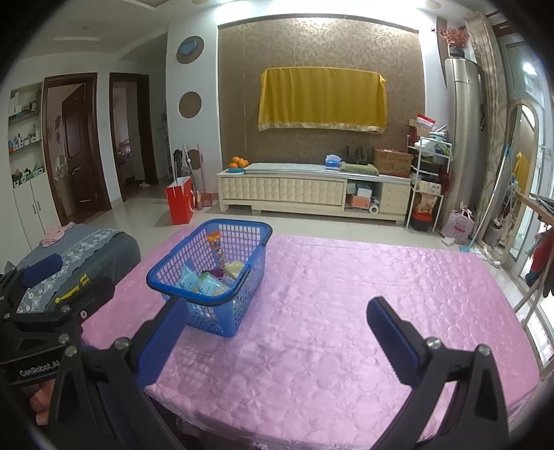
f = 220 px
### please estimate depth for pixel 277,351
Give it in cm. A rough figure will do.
Close to 33 centimetres.

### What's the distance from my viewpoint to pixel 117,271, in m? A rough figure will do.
Approximately 0.69 metres.

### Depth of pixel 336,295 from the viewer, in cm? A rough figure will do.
The depth is 46 centimetres.

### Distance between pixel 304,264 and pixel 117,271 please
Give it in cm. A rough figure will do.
Approximately 75 centimetres.

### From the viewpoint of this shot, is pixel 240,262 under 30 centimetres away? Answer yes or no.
no

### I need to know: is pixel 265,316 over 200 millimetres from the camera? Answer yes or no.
yes

